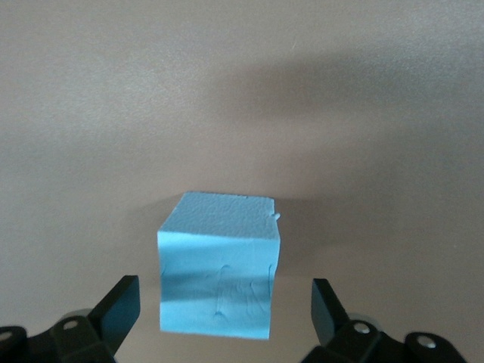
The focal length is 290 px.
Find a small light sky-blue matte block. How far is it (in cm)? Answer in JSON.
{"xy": [219, 265], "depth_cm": 13.7}
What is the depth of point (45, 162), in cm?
19.1
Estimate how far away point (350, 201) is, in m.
0.19
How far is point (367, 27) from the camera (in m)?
0.16
